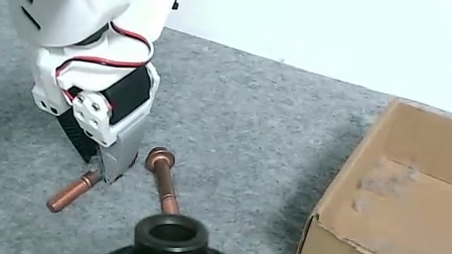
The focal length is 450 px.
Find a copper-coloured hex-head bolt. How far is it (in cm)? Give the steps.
Location: (65, 197)
Edges: (50, 208), (99, 171)
Apparent size = sqrt((99 - 50)**2 + (208 - 171)**2) = 61 px
True size ~ 4.2 cm
Depth = focal length * true size / apparent size = 450 * 4.2 / 61 = 31.0 cm
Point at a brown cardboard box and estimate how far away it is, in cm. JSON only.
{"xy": [402, 242], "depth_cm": 28.8}
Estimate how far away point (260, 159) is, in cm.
34.8
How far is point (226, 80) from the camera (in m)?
0.447
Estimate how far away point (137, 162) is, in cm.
33.5
